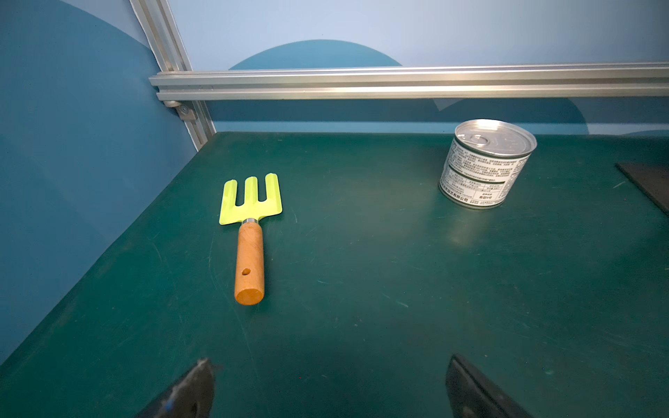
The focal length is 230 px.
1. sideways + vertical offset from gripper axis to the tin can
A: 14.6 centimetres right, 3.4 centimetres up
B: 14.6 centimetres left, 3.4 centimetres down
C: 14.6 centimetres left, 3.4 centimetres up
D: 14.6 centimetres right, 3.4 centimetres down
A
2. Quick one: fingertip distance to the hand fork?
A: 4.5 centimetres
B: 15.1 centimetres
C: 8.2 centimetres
B
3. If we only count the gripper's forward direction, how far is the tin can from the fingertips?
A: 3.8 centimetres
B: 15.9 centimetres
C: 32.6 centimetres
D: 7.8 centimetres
B
